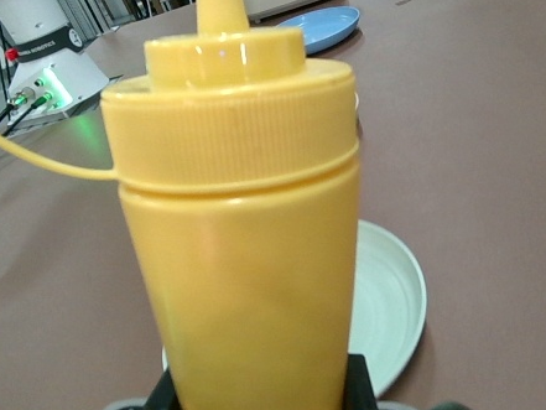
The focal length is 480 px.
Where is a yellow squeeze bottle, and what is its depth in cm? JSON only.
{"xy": [234, 140], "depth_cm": 8.5}
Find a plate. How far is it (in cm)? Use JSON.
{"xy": [389, 311], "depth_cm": 34.5}
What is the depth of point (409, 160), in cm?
50.3
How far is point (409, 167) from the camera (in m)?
0.490
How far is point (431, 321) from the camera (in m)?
0.337
